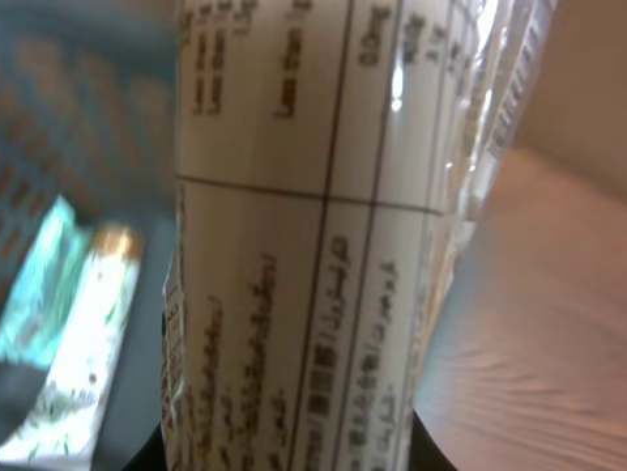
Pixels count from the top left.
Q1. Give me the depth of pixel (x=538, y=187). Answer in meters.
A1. 0.538m

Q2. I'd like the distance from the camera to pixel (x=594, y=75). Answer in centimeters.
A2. 44.5cm

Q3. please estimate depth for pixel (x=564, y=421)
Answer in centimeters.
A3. 46.4cm

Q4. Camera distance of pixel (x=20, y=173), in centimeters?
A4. 28.1cm

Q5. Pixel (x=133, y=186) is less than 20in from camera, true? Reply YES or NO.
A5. YES

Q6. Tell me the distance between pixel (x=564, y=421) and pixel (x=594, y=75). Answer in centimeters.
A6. 35.7cm

